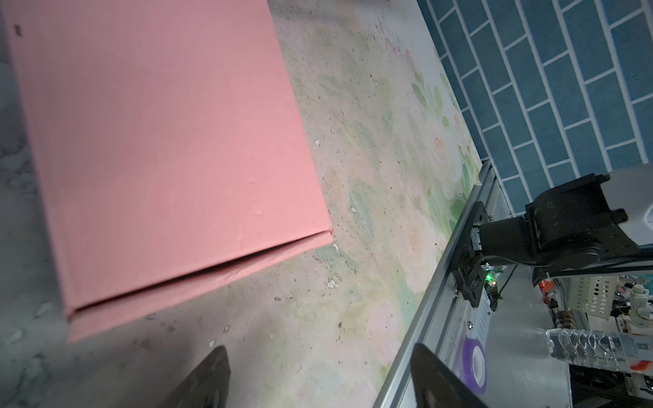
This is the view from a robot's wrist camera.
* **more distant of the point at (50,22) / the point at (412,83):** the point at (412,83)
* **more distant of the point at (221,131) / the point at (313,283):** the point at (313,283)
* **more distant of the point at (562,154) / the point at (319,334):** the point at (562,154)
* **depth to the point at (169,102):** 90 millimetres
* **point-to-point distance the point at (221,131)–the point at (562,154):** 703 millimetres
